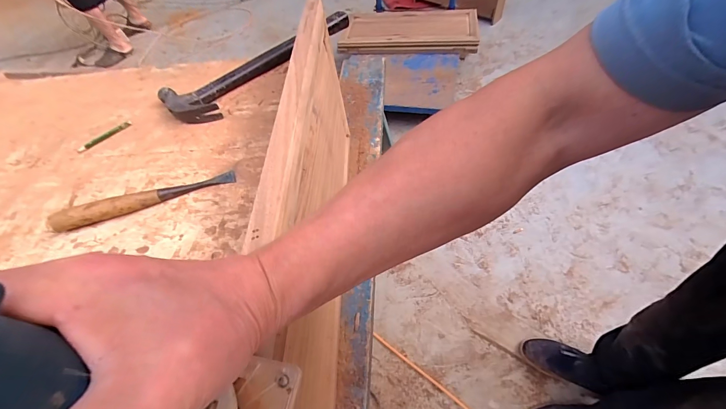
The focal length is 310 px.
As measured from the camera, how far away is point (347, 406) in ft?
1.60

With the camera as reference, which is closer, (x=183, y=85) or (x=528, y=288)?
(x=183, y=85)

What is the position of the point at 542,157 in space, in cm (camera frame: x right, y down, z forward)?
(12.4, -3.2, 21.7)

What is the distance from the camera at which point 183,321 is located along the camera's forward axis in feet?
0.39

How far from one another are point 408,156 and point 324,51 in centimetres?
42.1

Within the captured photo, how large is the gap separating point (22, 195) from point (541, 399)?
4.023 ft

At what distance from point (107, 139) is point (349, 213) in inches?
22.60

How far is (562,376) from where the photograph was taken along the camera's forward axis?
0.85m

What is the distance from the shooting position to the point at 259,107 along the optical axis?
0.55 m

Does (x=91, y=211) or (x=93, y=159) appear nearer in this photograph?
(x=91, y=211)

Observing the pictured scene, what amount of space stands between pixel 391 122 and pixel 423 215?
4.590 ft

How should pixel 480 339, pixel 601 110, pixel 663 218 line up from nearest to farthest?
pixel 601 110
pixel 480 339
pixel 663 218

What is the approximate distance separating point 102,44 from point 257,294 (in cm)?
287.2

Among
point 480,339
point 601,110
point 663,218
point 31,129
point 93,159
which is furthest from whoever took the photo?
point 663,218

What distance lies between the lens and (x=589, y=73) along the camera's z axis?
19.0 cm

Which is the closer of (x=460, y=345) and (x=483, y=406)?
(x=483, y=406)

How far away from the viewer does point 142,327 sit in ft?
0.37

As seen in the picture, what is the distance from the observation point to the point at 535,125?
210 millimetres

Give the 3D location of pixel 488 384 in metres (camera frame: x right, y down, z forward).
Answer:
(0.360, 0.514, 0.899)

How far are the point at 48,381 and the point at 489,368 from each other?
1.04 meters

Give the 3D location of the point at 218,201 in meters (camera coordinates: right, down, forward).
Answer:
(-0.204, -0.004, 0.444)

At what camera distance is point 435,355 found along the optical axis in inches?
37.78

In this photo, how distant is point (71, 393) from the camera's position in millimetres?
93
